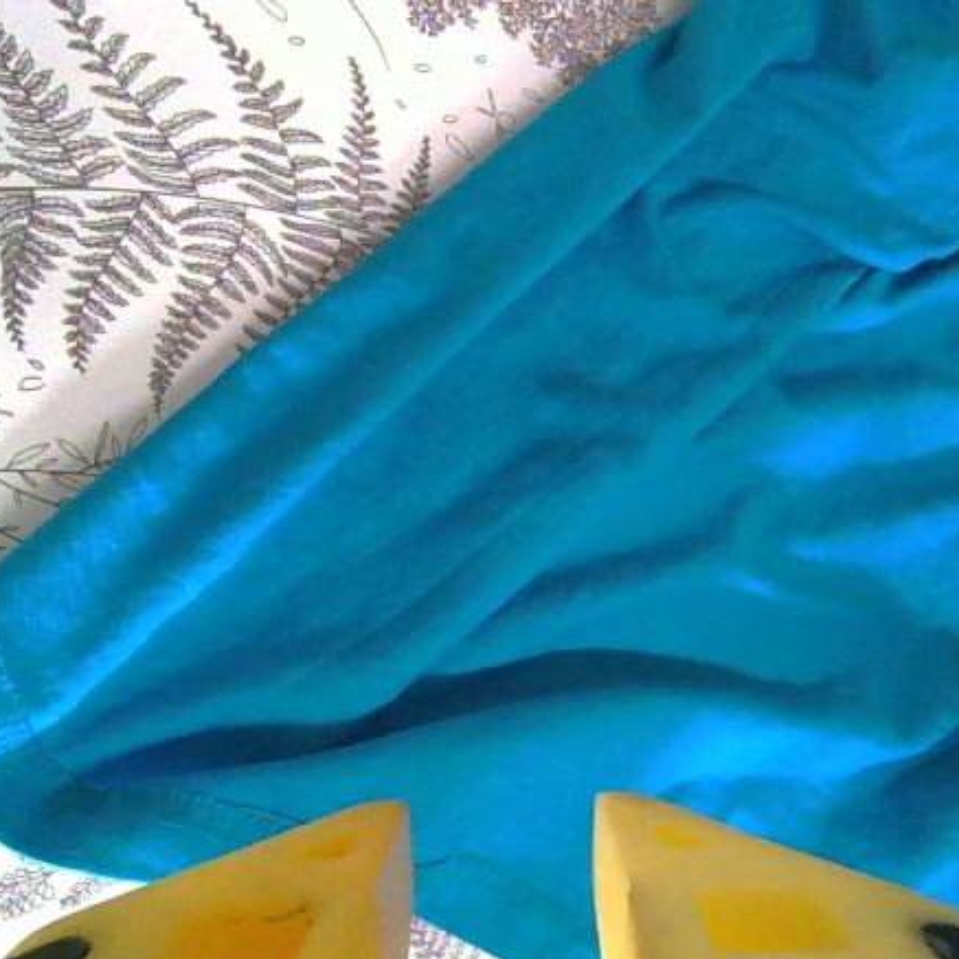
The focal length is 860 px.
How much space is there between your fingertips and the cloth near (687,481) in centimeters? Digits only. 20
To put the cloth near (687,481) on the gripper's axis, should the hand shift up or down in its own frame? down
